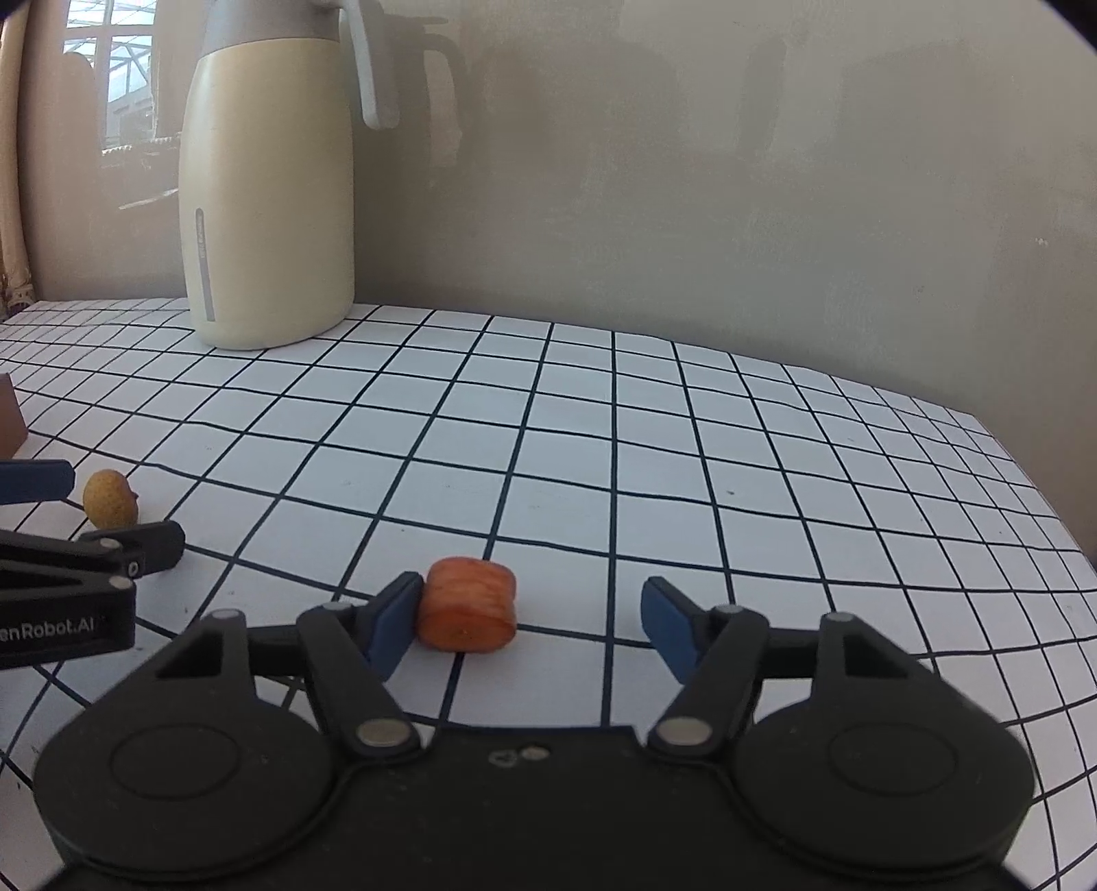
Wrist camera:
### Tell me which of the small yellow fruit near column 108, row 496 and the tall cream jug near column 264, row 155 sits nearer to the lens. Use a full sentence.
Between the tall cream jug near column 264, row 155 and the small yellow fruit near column 108, row 496, the nearer to the camera turns out to be the small yellow fruit.

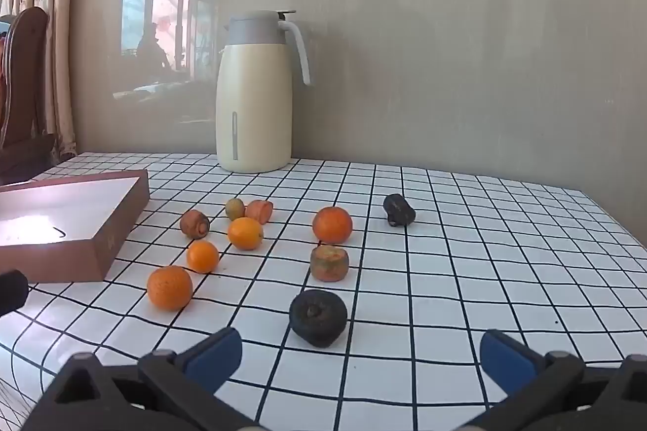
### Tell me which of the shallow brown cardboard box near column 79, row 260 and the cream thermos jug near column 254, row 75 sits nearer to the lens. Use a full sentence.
Between the cream thermos jug near column 254, row 75 and the shallow brown cardboard box near column 79, row 260, the nearer to the camera turns out to be the shallow brown cardboard box.

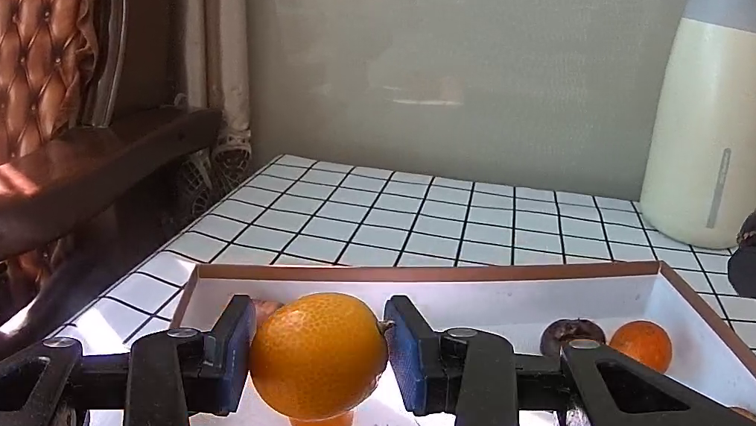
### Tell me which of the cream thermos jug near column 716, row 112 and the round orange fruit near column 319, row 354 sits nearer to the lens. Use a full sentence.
Between the round orange fruit near column 319, row 354 and the cream thermos jug near column 716, row 112, the nearer to the camera turns out to be the round orange fruit.

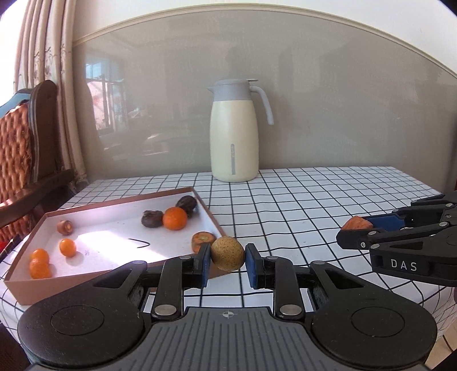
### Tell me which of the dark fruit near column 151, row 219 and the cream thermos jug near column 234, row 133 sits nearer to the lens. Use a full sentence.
Between the cream thermos jug near column 234, row 133 and the dark fruit near column 151, row 219, the nearer to the camera turns out to be the dark fruit.

